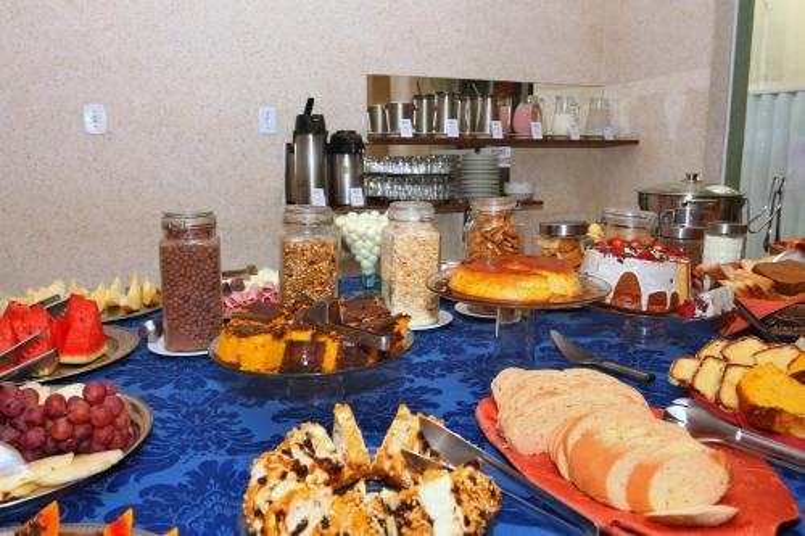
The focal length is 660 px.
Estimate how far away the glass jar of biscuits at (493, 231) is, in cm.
167.9
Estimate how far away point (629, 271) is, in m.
1.396
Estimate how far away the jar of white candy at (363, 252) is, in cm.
177.2
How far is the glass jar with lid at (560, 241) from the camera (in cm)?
172.9
